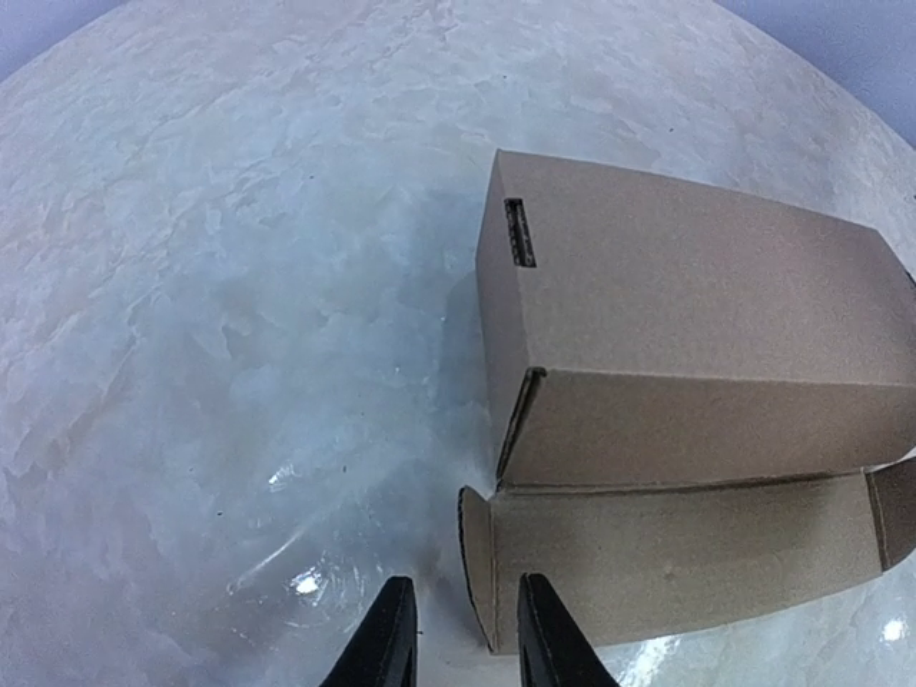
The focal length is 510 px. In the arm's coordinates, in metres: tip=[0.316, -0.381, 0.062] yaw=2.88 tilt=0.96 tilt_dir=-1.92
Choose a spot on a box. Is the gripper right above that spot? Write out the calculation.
Box: pixel (702, 347)
Spot straight below the gripper: (444, 595)
Offset right in the image ~ 0.059 m
Offset up in the image ~ 0.053 m
Image right, in the arm's axes = (cos(yaw), sin(yaw)) = (cos(2.88), sin(2.88)) = (-0.966, 0.259)
Image up, in the arm's axes = (-sin(yaw), cos(yaw)) = (-0.259, -0.966)
Move = offset right * image right + offset up * image up = 0.059 * (-0.966, 0.259) + 0.053 * (-0.259, -0.966) = (-0.071, -0.036) m
Goal = tip + move = (0.316, -0.381) + (-0.071, -0.036) = (0.245, -0.417) m
Length of the move = sqrt((-0.071)**2 + (-0.036)**2) = 0.080 m
Lined up (within 0.02 m)? 0.080 >= 0.02, so no
